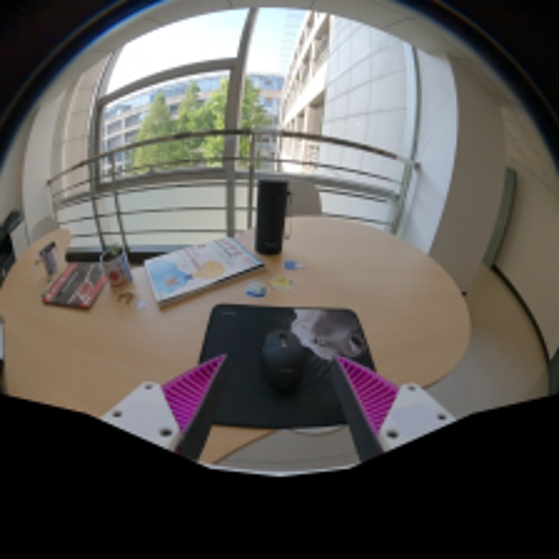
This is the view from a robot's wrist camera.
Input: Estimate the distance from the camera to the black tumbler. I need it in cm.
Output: 52.3
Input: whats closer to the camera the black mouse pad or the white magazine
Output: black mouse pad
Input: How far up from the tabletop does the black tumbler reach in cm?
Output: 19.7
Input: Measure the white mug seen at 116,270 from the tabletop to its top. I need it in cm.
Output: 8.2
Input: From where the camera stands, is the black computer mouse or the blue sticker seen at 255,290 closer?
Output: black computer mouse
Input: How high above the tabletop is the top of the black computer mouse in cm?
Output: 4.5
